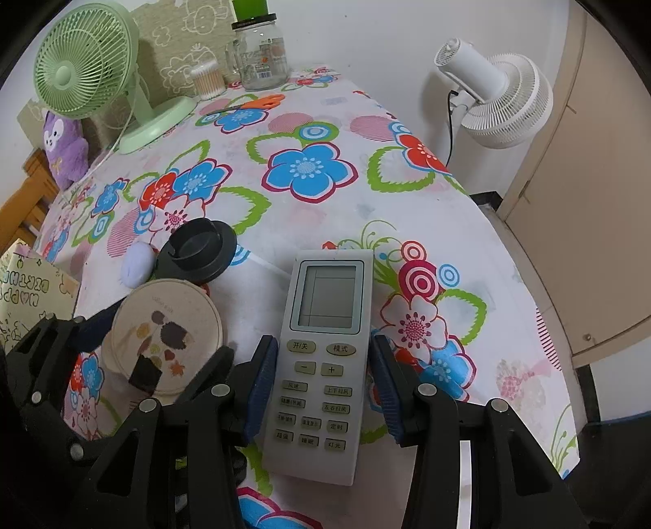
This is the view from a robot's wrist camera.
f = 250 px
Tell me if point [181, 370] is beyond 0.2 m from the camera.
No
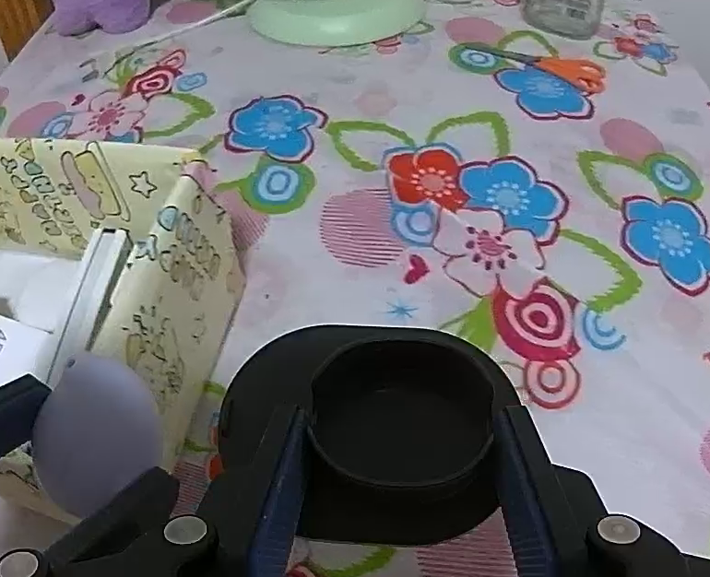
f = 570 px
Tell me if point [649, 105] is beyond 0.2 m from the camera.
Yes
